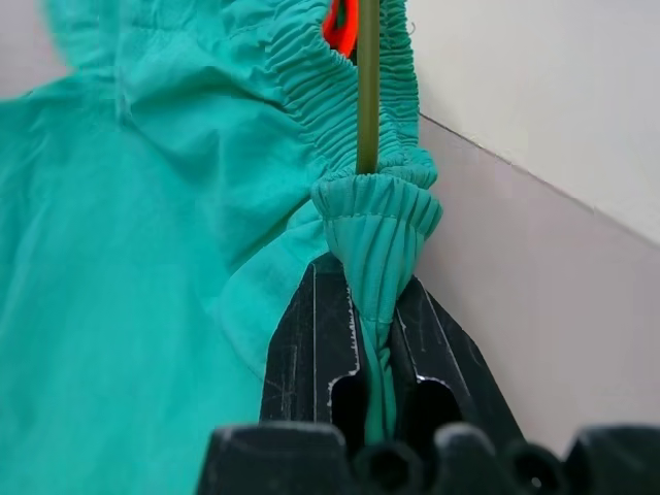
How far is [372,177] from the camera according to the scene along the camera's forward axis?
73 millimetres

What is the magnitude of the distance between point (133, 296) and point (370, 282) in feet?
0.48

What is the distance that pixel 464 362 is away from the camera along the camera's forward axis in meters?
0.06

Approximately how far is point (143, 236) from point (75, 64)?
0.357 ft

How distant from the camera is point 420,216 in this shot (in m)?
0.07

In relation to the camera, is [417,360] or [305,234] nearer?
[417,360]

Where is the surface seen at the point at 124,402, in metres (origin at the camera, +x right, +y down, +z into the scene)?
(-0.082, 0.064, 0.167)

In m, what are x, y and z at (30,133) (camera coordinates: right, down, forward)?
(-0.151, -0.058, 0.208)

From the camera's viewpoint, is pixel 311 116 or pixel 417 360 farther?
pixel 311 116

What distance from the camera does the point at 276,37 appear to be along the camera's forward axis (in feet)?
0.39

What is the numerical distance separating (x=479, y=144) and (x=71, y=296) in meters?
0.24

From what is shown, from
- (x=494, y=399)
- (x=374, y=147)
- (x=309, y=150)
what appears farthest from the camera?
(x=309, y=150)

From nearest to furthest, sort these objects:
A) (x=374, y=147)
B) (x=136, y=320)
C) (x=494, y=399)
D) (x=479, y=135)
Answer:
(x=494, y=399)
(x=374, y=147)
(x=136, y=320)
(x=479, y=135)

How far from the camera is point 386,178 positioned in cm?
7.2

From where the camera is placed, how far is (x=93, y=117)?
20.9cm

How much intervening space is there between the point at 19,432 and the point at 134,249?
0.09 m

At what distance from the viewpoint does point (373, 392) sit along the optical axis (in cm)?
6.2

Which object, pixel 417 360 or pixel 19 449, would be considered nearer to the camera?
pixel 417 360

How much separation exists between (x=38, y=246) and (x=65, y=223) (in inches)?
0.63

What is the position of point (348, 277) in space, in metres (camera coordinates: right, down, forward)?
(0.004, 0.005, 0.072)

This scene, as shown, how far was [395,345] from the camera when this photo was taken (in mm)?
65

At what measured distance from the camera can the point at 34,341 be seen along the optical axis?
0.591ft

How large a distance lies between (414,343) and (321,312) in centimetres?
1.5
